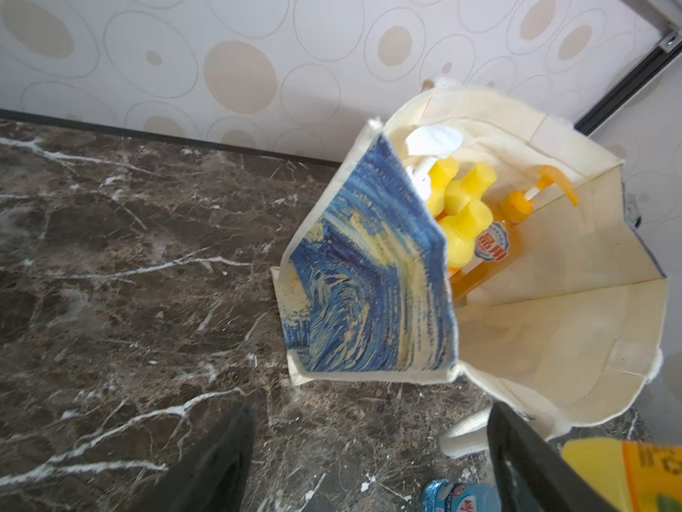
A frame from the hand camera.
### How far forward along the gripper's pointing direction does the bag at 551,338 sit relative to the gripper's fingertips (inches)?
Looks like 7.8 in.

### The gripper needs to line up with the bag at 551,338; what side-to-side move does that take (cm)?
Roughly 21.4 cm right.

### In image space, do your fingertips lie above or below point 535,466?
The fingertips appear above point 535,466 in the picture.

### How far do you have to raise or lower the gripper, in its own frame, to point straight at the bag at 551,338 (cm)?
It's 14.7 cm down.

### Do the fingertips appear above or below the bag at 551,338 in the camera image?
In the camera image, the fingertips are below the bag at 551,338.

